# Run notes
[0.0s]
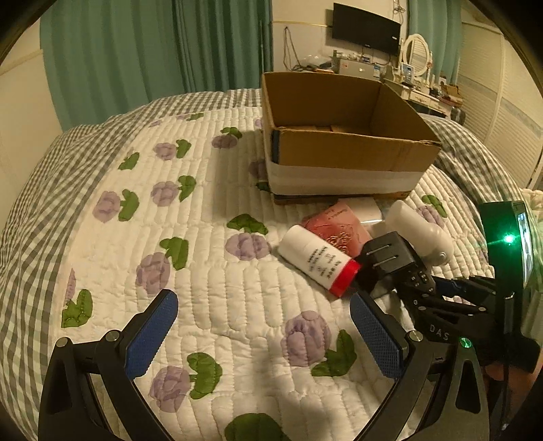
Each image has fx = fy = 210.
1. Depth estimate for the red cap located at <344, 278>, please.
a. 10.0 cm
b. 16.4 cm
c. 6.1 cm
b.
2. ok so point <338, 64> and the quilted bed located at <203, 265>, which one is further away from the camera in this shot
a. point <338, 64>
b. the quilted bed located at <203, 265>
a.
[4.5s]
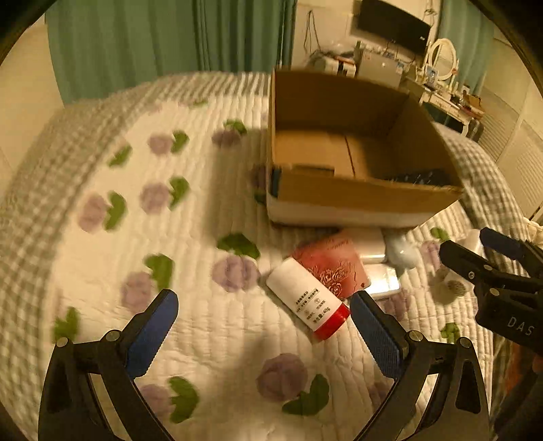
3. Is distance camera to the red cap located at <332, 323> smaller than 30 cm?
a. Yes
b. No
a.
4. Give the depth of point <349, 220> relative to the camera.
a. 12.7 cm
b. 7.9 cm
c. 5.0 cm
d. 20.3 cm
d.
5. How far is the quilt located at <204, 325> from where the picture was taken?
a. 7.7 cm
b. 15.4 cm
b.
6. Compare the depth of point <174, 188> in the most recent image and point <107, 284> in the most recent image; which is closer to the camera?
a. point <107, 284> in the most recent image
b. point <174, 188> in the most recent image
a.
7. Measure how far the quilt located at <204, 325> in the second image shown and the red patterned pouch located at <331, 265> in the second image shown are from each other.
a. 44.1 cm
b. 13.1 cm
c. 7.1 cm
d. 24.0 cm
b.
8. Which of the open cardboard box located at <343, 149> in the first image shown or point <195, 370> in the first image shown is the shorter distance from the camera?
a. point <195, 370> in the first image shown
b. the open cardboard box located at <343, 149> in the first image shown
a.
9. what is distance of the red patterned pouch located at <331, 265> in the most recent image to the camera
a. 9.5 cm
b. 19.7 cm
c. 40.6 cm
b.
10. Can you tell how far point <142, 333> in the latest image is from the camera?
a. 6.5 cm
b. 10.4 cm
a.
